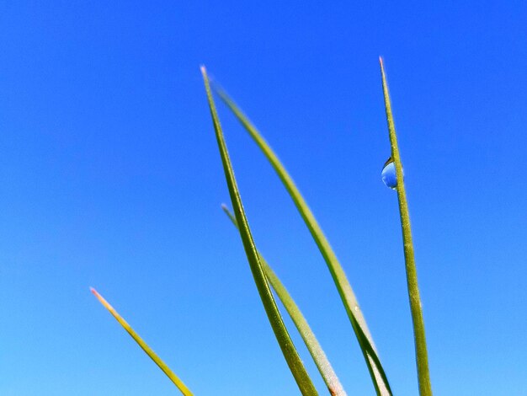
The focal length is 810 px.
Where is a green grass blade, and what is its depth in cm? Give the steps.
Location: (326, 253)
Opposite edges: (215, 86), (389, 394)
Size in pixels = √((389 - 215)² + (394 - 86)²) = 354 px
Physical size ≈ 2.8 cm
Distance = focal length × physical size / size in pixels = 810 × 2.8 / 354 = 6.4 cm
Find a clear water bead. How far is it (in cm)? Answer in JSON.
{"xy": [389, 174], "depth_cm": 6.9}
